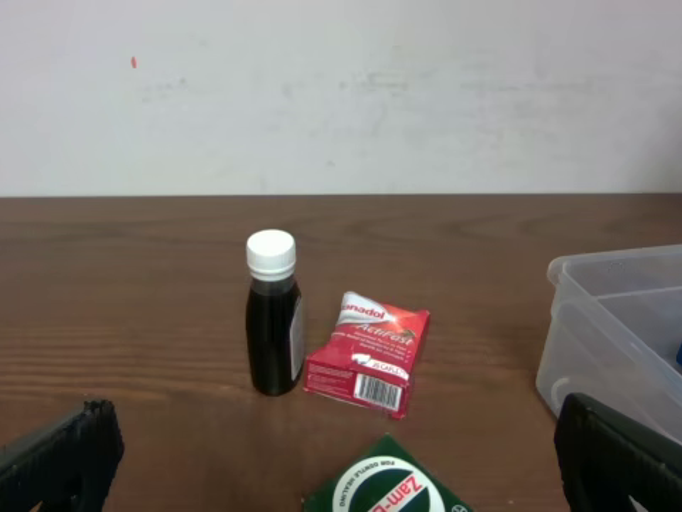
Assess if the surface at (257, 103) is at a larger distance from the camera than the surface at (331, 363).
yep
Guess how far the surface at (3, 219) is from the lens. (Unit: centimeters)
54.7 centimeters
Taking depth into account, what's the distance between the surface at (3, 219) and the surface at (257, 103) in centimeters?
34.3 centimeters
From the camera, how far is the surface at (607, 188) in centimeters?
63.6 centimeters
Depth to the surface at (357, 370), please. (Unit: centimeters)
30.4 centimeters
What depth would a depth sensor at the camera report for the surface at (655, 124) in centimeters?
59.1 centimeters
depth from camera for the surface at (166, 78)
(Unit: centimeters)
53.0 centimeters
